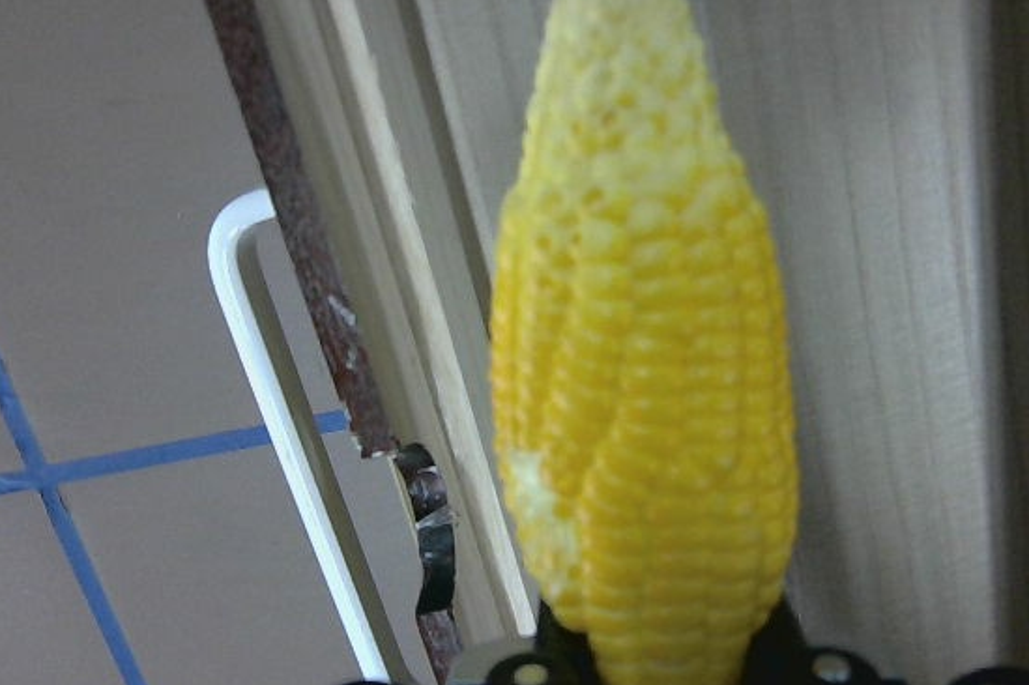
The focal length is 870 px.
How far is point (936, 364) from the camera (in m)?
0.25
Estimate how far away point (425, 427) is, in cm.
20.5
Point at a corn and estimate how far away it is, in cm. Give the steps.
Position in the image: (642, 373)
Opposite edges: (492, 339), (783, 319)
Size in the image = √((783 − 492)² + (339 − 319)²) = 292 px
True size ≈ 4.1 cm
Depth = focal length × true size / size in the image = 870 × 4.1 / 292 = 12.2 cm
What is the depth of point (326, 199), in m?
0.17
